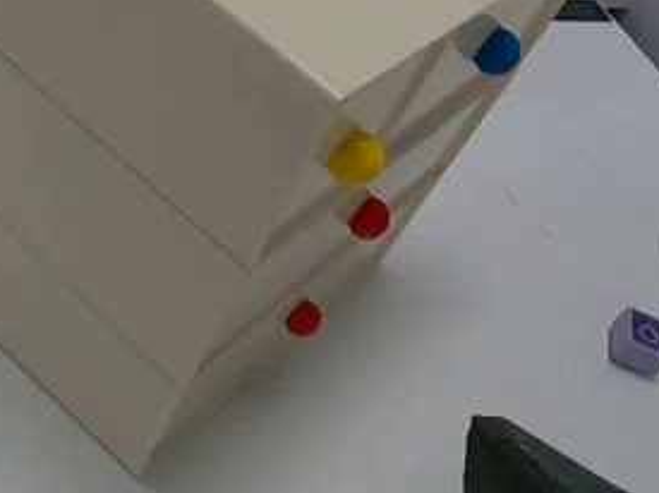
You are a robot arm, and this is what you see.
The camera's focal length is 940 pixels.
| depth reading for the spot at pixel <41, 276> | 15.8in. |
| camera proximity the spot at pixel <564, 329> vs the spot at pixel <355, 125> | The spot at pixel <355, 125>. |
| measured depth of the spot at pixel <645, 446> | 22.9in. |
| nearest pick (the spot at pixel <458, 204>, the spot at pixel <195, 329>) | The spot at pixel <195, 329>. |
| direct distance the spot at pixel <564, 329>–the spot at pixel <195, 329> | 13.0in. |
| camera-to-spot at pixel <396, 94> distance | 12.6in. |
